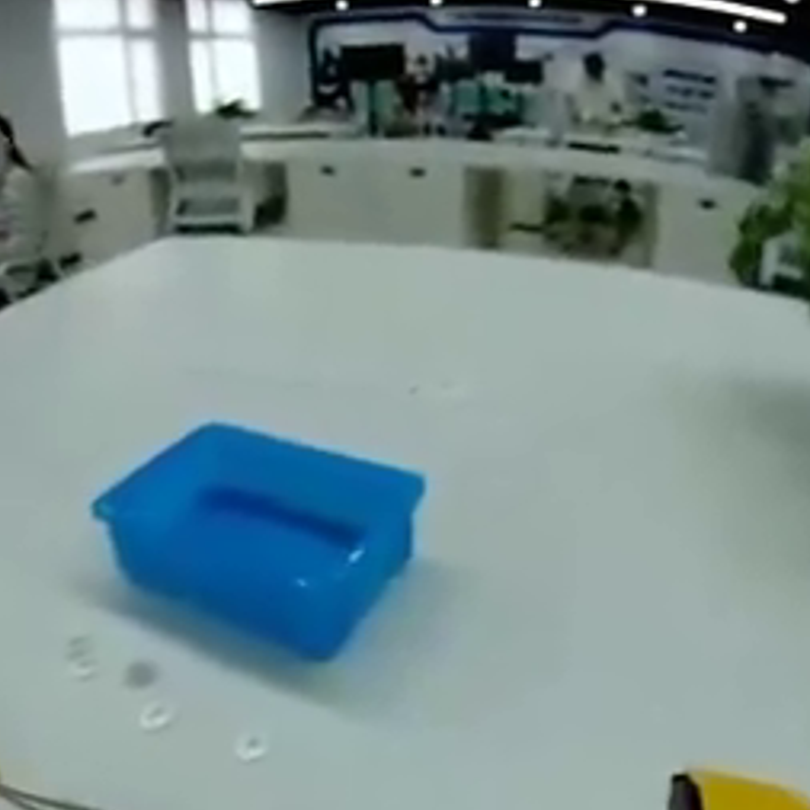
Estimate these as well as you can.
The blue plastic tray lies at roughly 427 mm from the camera.
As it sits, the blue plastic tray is 55 mm tall.
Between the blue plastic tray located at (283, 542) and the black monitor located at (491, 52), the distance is 5574 mm.
